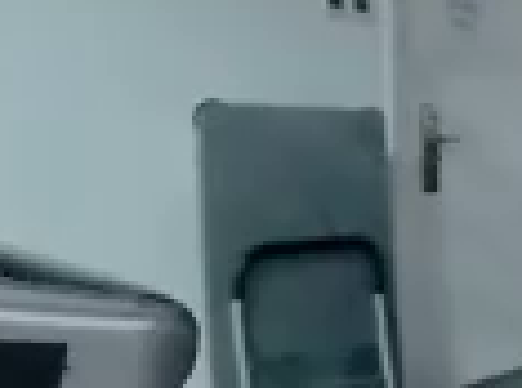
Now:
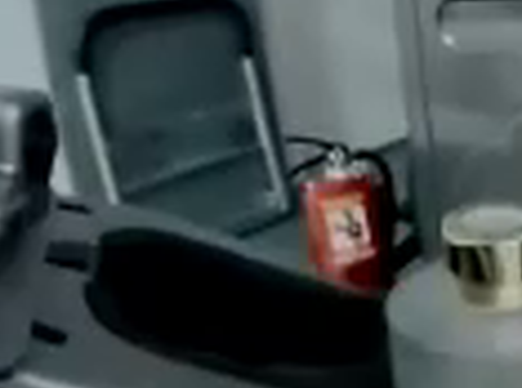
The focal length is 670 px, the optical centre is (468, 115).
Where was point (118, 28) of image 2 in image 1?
[271, 262]
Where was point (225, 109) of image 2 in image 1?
[355, 339]
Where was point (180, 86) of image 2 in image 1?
[318, 317]
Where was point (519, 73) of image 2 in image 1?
out of view
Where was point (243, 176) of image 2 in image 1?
out of view
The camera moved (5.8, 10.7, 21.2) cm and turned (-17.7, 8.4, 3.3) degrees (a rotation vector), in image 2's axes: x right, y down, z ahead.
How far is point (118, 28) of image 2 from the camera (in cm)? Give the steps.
In image 1: (271, 262)
Lens distortion: too large to triangulate
Depth by eye ≈ 154.2 cm
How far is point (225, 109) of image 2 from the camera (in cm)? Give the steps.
In image 1: (355, 339)
Lens distortion: too large to triangulate
Depth by eye ≈ 181.4 cm
